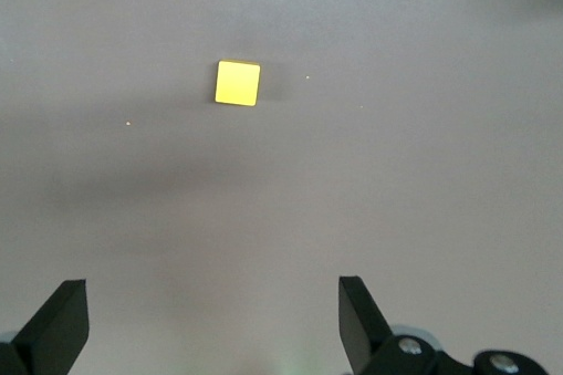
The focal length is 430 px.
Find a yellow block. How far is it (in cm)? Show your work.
Position in the image: (237, 83)
Opposite edges: (216, 80), (259, 85)
Apparent size = sqrt((259 - 216)^2 + (85 - 80)^2) = 43 px
Physical size ≈ 5.2 cm
Distance = focal length * physical size / apparent size = 430 * 5.2 / 43 = 52.0 cm
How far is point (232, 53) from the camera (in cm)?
55.4
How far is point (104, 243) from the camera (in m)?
0.620
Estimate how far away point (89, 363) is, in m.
0.671
